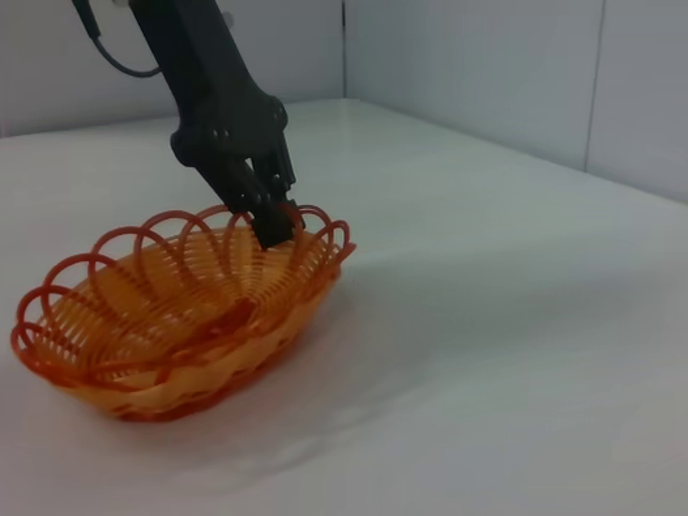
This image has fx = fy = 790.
what is distance of pixel 145,412 to the camera
I need it in mm. -> 347
what is distance of pixel 112,399 to the camera
I need it in mm. -> 322
Is pixel 162,446 nearer to the camera than pixel 599,190, or the other way round? -> pixel 162,446
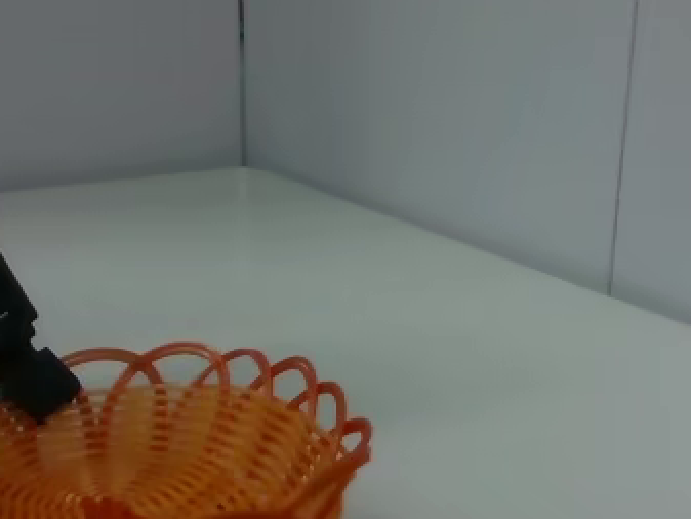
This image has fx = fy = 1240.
what is distance of pixel 327,37 to the camera
I need it in mm. -> 915
what is distance of pixel 363,341 to the camera
I need it in mm. -> 615
Is pixel 277,21 nearer to the camera than pixel 452,440, or the other way round? -> pixel 452,440
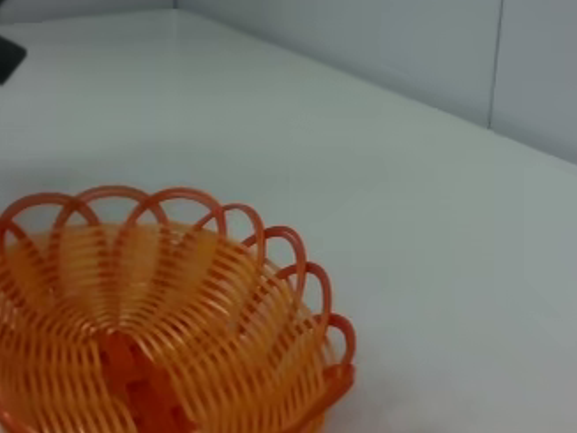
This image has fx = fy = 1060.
what is distance of pixel 297,91 to the camera
I need it in mm. -> 756
what is distance of pixel 380,43 to the camera
I need it in mm. -> 774
Is pixel 67,416 nearer to the camera than pixel 157,52, or the other way round? -> pixel 67,416
